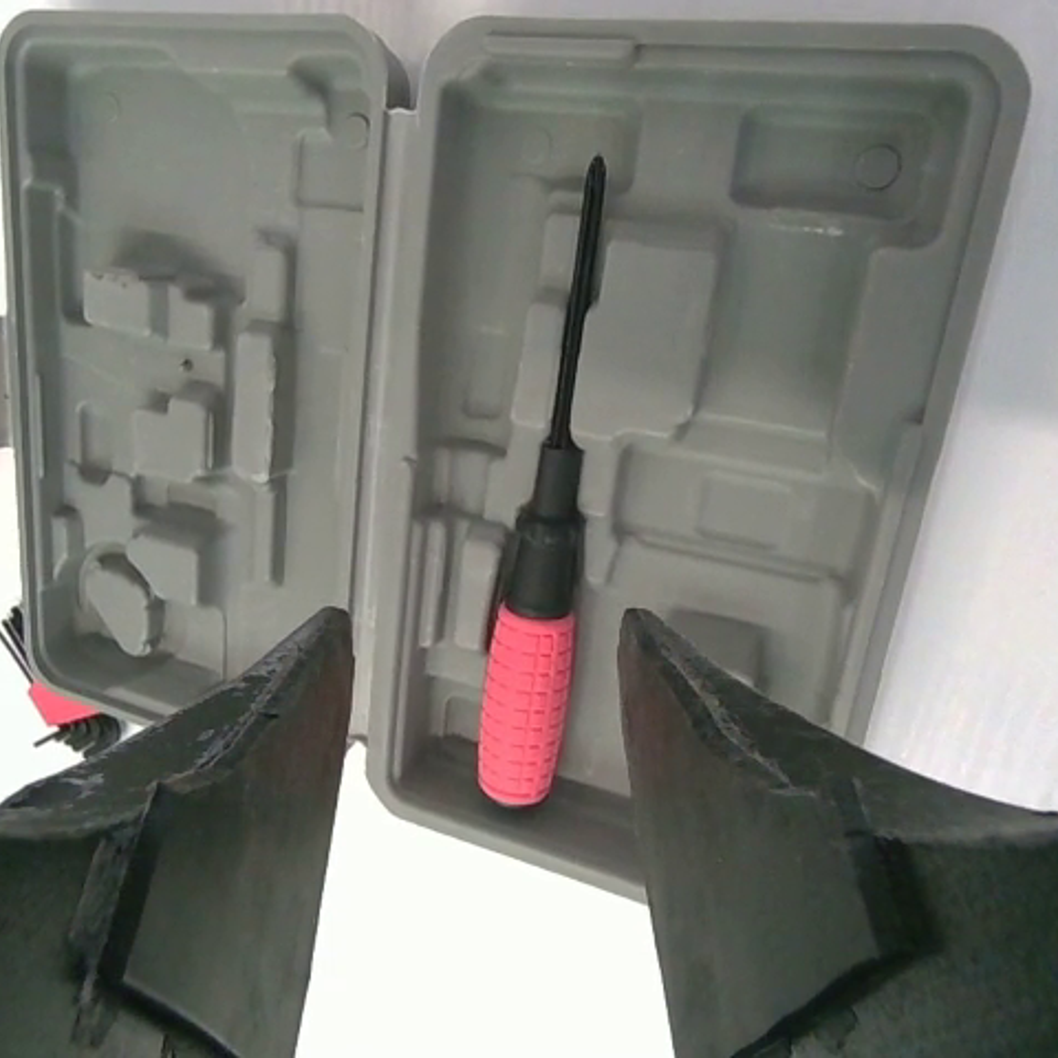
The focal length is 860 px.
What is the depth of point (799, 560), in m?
0.20
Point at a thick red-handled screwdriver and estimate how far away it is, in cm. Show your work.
Position in the image: (534, 633)
Edge pixels: (512, 806), (593, 159)
Span in the image = √((593 − 512)² + (806 − 159)²) = 652 px
Physical span ≈ 15.9 cm
Distance from the camera = focal length × physical span ÷ span in the image = 860 × 15.9 ÷ 652 = 21.0 cm
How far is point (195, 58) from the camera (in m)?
0.22
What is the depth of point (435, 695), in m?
0.24
